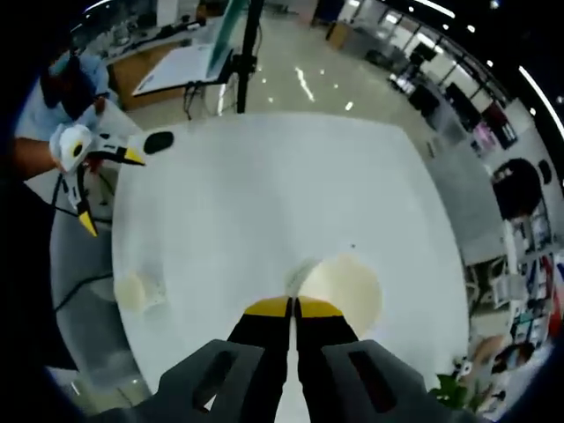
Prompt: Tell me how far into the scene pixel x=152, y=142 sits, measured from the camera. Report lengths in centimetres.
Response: 38.9

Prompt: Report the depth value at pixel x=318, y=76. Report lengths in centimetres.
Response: 229.2

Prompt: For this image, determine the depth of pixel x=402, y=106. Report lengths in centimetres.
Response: 277.2

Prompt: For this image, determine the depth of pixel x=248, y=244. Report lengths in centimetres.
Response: 39.0

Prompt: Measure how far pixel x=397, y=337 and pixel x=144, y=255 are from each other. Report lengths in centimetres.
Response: 69.0

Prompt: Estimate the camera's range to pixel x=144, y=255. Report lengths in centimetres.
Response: 31.3

